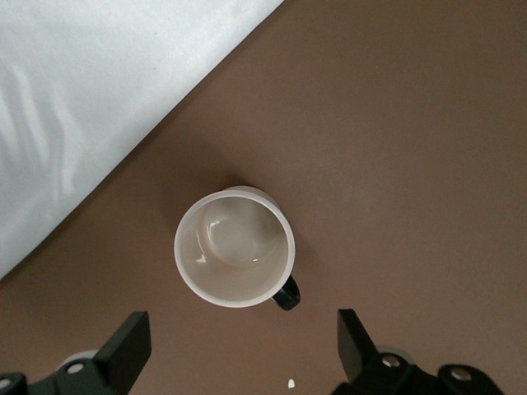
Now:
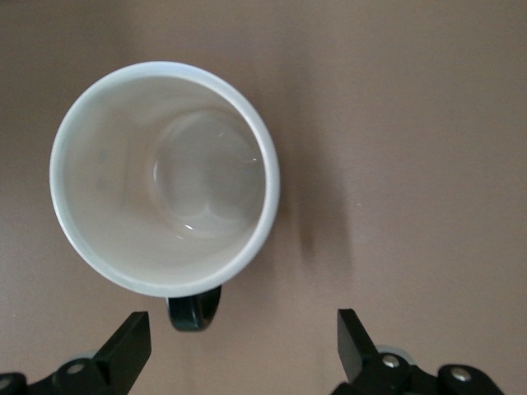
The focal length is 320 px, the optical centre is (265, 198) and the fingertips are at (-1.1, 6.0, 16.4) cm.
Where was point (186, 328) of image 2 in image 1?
[291, 305]
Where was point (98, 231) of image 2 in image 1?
[219, 290]
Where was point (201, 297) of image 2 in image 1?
[286, 287]
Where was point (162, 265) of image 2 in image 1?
[259, 284]
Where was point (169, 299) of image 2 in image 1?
[273, 297]
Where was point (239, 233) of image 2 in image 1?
[280, 244]
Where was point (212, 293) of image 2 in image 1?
[289, 282]
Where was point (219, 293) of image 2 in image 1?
[293, 280]
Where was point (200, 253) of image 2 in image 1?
[270, 267]
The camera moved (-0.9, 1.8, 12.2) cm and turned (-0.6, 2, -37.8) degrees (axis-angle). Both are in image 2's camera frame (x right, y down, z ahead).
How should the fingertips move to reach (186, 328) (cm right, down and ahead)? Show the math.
In image 1: (291, 305)
Lens distortion: small
Without the rotation = (291, 305) rotated by (0.6, -2, 37.8) degrees = (211, 292)
Disparity in y = 292 − 328 = -36 px
Pixels from centre = 292 − 198 = 94 px
Depth = (focal length × move down − pixels from centre × move ahead) / disparity = (320 × 1.8 − 94 × 12.2) / (-36) = (576 − 1146.8) / (-36) = -570.8 / (-36) = 15.9 cm
Right of the camera = (x − centre x) × depth / focal length = (186 − 265) × 15.9 / 320 = -3.9 cm
Down from the camera = (y − centre y) × depth / focal length = (328 − 198) × 15.9 / 320 = 6.5 cm
Offset = (right, down, depth) − fingertips = (-3.9, 6.5, 15.9) − (-1.1, 6.0, 16.4) = (-2.8, 0.5, -0.5) cm
If I closed now, would that point be between the fingertips? maybe
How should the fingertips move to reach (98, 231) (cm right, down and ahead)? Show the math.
In image 1: (219, 290)
Lens distortion: small
Without the rotation = (219, 290) rotated by (0.6, -2, 37.8) degrees = (162, 236)
Disparity in x = 162 − 98 = 64 px
Pixels from centre = 162 − 265 = -103 px
Depth = (focal length × move right − pixels from centre × move ahead) / disparity = (320 × (-0.9) − (-103) × 12.2) / 64 = (-288 − (-1256.6)) / 64 = 968.6 / 64 = 15.1 cm
Right of the camera = (x − centre x) × depth / focal length = (98 − 265) × 15.1 / 320 = -7.9 cm
Down from the camera = (y − centre y) × depth / focal length = (231 − 198) × 15.1 / 320 = 1.6 cm
Offset = (right, down, depth) − fingertips = (-7.9, 1.6, 15.1) − (-1.1, 6.0, 16.4) = (-6.8, -4.4, -1.3) cm
If I closed now, would that point be between the fingertips? no
